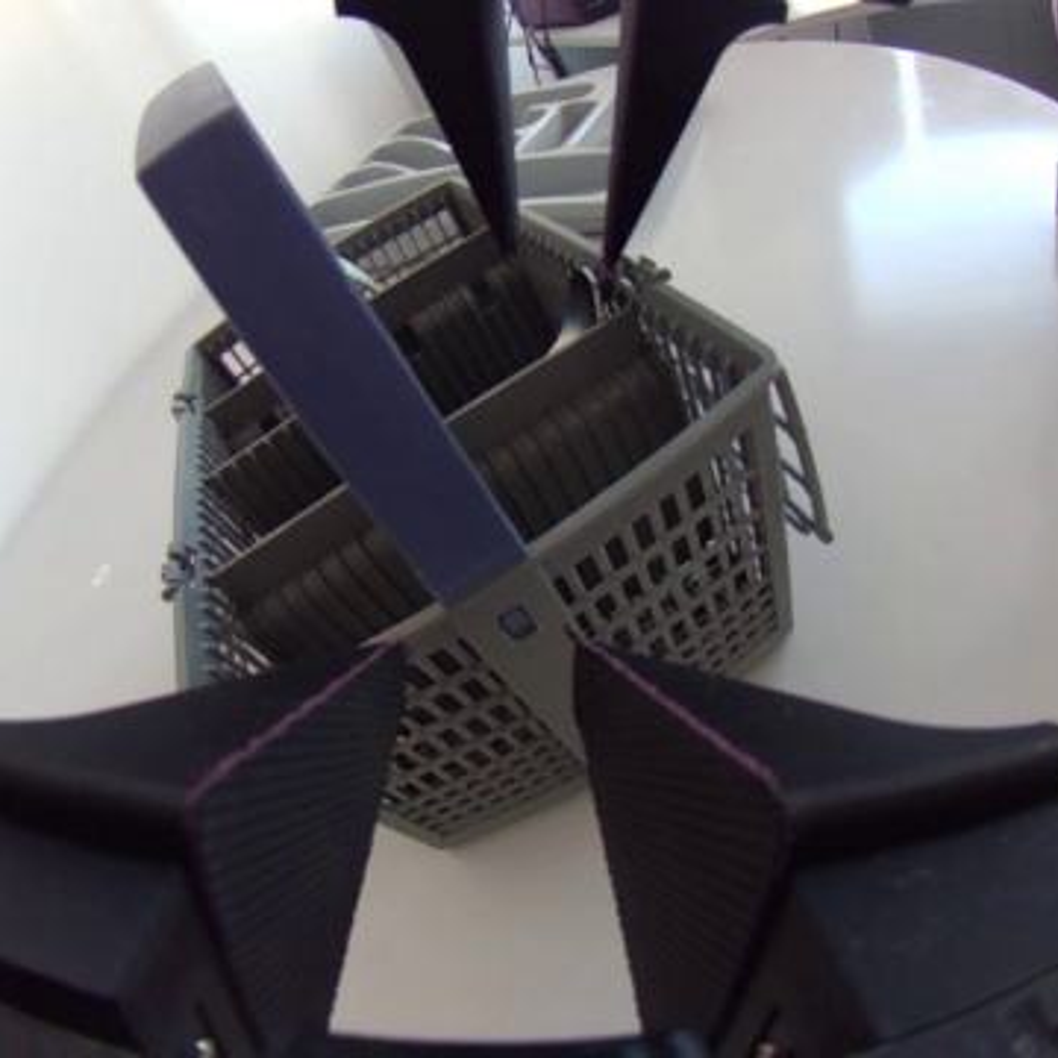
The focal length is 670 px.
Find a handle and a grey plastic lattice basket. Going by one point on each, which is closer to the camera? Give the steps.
Handle: pixel (210, 177), depth ≈ 6.8 cm
Grey plastic lattice basket: pixel (627, 430), depth ≈ 18.2 cm
Compare the depths: 6.8 < 18.2
Closer: handle
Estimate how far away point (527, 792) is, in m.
0.188
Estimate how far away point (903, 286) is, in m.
0.285
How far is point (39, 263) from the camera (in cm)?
60.7
